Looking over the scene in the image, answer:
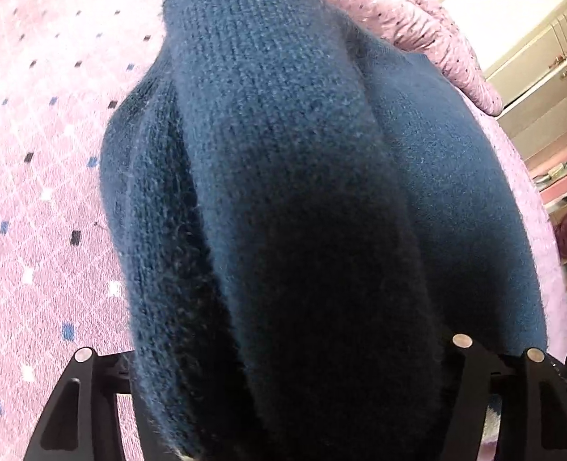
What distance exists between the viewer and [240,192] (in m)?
0.06

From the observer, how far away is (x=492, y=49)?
0.73 m

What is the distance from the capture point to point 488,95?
684mm

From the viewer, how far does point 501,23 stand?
646 millimetres

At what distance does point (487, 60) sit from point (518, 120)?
2.047 feet

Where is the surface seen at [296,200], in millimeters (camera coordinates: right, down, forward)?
(3, -7, 64)

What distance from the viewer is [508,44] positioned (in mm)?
686

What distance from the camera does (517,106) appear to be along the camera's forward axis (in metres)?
1.02

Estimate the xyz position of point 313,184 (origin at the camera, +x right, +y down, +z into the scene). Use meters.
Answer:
(0.007, -0.011, 0.064)

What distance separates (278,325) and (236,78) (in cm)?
6.3

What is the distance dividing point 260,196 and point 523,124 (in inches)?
77.73

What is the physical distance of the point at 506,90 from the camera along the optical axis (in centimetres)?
93.8

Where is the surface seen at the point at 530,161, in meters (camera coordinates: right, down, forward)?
(2.020, -0.554, 1.539)

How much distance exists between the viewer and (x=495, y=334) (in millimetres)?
107

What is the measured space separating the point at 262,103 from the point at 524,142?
2200 mm

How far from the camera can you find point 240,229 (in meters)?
0.06
